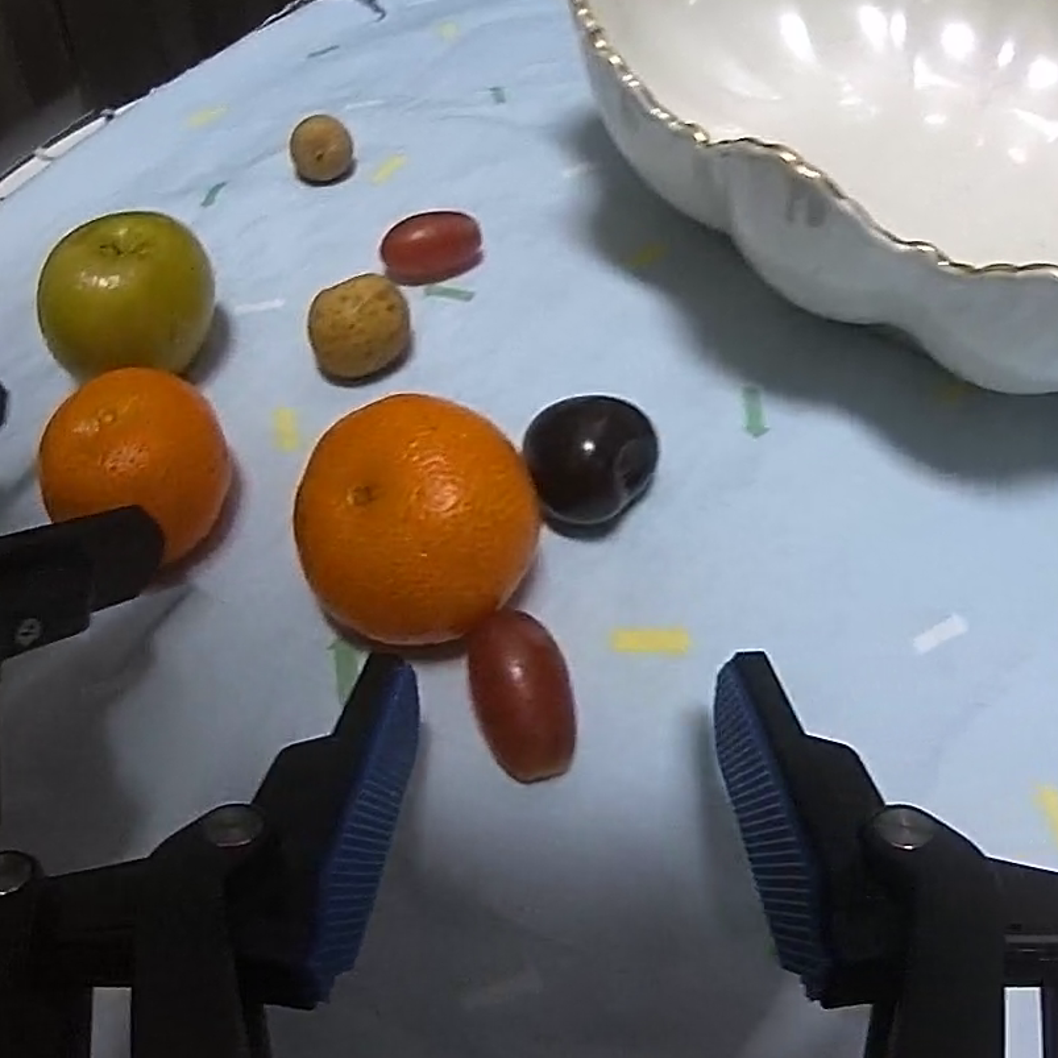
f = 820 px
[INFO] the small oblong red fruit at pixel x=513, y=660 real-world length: 3.1 cm
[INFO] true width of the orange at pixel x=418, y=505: 4.4 cm
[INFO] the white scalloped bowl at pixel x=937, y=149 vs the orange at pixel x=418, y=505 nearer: the orange
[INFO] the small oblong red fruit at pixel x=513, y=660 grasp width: 1.7 cm
